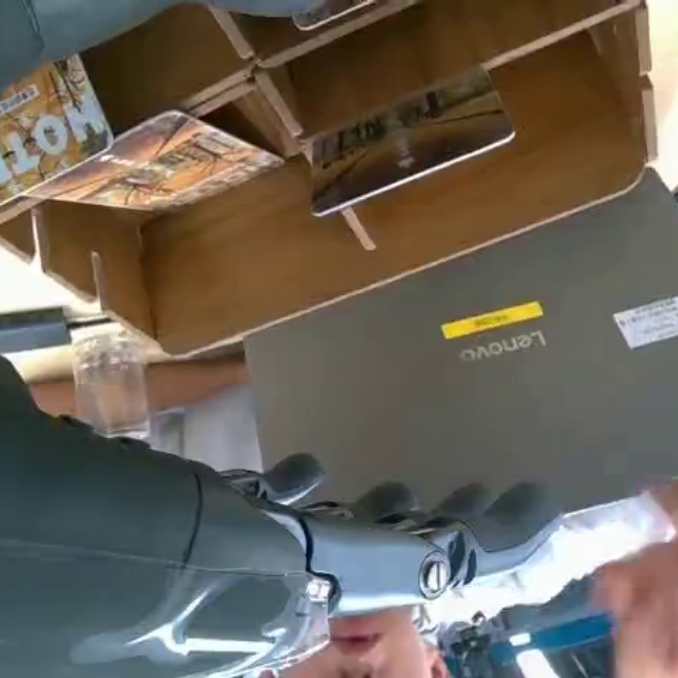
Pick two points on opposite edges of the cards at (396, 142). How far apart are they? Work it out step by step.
Physical size ≈ 5.4 cm
Edges: (314, 176), (500, 101)
Size in pixels = √((500 - 314)² + (176 - 101)²) = 201 px
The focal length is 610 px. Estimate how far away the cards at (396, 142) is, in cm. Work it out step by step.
Distance = focal length · physical size / size in pixels = 610 · 5.4 / 201 = 16.4 cm
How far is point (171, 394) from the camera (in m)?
0.670
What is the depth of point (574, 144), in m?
0.216
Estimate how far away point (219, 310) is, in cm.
25.4
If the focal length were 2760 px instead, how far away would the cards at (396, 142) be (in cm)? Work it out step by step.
Distance = focal length · physical size / size in pixels = 2760 · 5.4 / 201 = 74.1 cm
